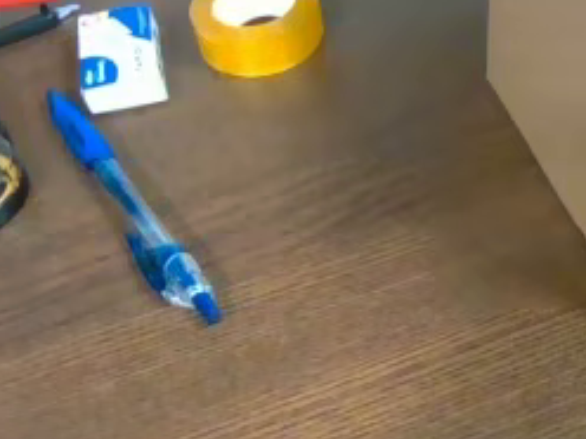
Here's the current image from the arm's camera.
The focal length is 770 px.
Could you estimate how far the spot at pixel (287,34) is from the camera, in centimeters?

33.1 cm

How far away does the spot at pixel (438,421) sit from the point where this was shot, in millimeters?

219 mm

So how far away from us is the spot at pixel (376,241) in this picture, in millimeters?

268 mm

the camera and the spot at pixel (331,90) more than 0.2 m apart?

yes

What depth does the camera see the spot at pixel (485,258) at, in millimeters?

254 mm

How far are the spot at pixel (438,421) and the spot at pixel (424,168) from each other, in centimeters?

10.4 cm

